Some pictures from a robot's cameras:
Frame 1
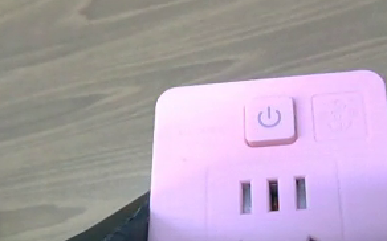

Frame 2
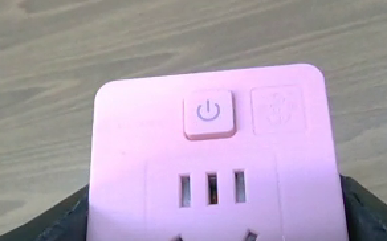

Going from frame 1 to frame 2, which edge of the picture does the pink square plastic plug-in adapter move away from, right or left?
Right

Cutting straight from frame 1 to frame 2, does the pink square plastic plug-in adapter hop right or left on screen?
Left

